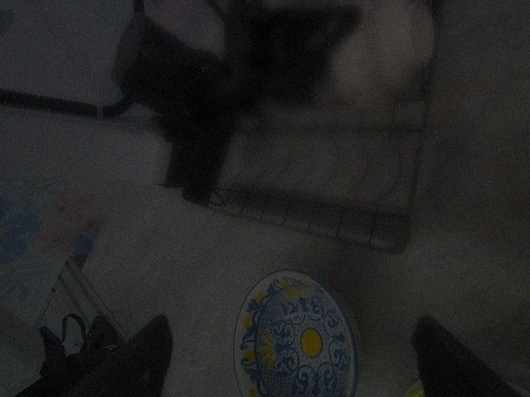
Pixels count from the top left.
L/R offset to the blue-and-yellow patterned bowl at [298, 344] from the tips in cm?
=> In the left-right direction, the blue-and-yellow patterned bowl at [298, 344] is displaced from the claw by 0.2 centimetres right.
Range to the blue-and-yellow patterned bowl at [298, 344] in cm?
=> From the lens, the blue-and-yellow patterned bowl at [298, 344] is about 26.4 centimetres away.
